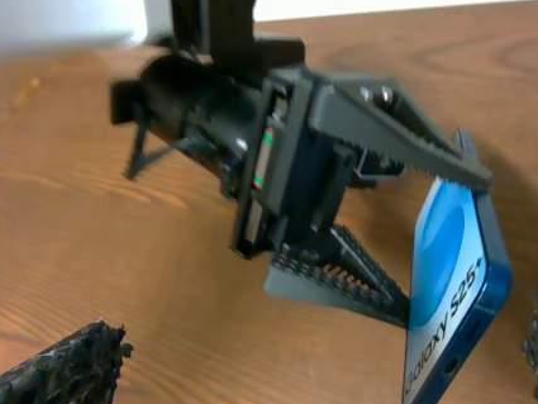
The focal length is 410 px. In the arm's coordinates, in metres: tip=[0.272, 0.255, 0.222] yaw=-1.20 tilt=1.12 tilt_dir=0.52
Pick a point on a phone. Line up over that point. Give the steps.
Phone: pixel (462, 272)
Going straight down, the gripper lands: below the picture
Error right in the picture ≈ 0.042 m
Error up in the picture ≈ 0.042 m
Picture right, in the arm's axes = (cos(yaw), sin(yaw)) = (cos(-1.20), sin(-1.20)) = (0.362, -0.932)
Picture up, in the arm's axes = (-sin(yaw), cos(yaw)) = (0.932, 0.362)
Move = error right × picture right + error up × picture up = 0.042 × (0.362, -0.932) + 0.042 × (0.932, 0.362) = (0.054, -0.024) m
Goal = tip + move = (0.272, 0.255) + (0.054, -0.024) = (0.326, 0.231) m
Length of the move = √(0.054² + (-0.024)²) = 0.059 m
Lined up already (within 0.02 m)? 0.059 ≥ 0.02, so no
